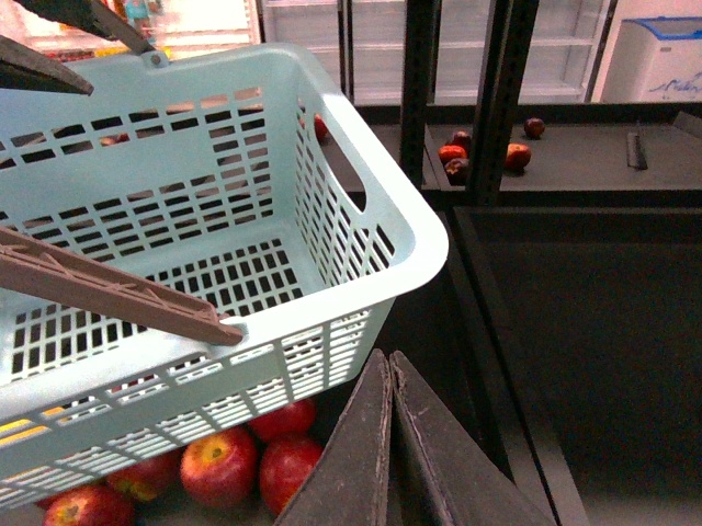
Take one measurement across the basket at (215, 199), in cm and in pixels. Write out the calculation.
Actual span ≈ 30.6 cm
Edge pixels: (107, 57), (242, 422)
Span in the image = √((242 - 107)² + (422 - 57)²) = 389 px
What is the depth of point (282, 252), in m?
0.479
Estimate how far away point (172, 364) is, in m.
0.185
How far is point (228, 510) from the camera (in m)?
0.457
